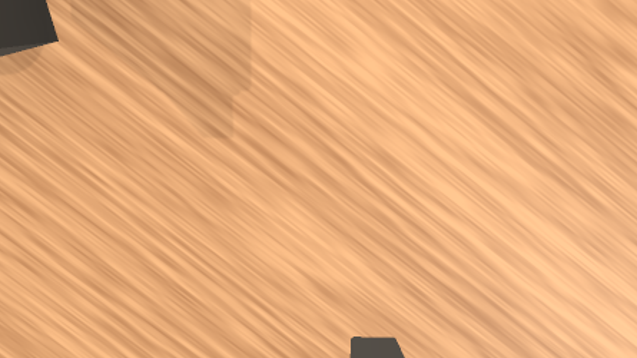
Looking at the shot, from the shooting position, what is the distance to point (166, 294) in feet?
0.760

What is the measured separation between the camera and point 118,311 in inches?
9.18

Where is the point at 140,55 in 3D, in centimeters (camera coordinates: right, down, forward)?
(-4.7, -3.3, 21.8)

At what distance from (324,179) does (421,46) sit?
0.044m

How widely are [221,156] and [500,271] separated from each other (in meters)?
0.083

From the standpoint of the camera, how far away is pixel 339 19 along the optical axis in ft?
0.705

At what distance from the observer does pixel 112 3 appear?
21.5 cm

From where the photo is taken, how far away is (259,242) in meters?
0.228

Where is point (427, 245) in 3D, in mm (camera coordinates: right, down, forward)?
(30, 18, 227)

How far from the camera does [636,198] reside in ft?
0.730

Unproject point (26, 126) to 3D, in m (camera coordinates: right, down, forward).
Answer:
(-0.080, -0.014, 0.223)

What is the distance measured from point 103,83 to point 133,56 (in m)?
0.011

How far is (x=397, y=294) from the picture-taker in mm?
230

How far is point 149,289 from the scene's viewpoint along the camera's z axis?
0.232 m

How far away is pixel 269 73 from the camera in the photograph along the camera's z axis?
8.59 inches
